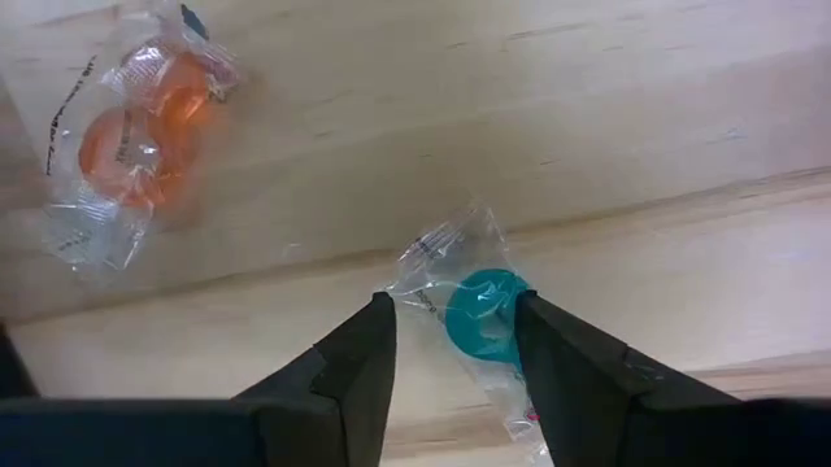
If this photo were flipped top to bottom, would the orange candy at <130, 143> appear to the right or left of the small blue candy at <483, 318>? Left.
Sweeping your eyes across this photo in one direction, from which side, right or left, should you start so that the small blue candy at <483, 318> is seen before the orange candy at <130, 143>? Right.
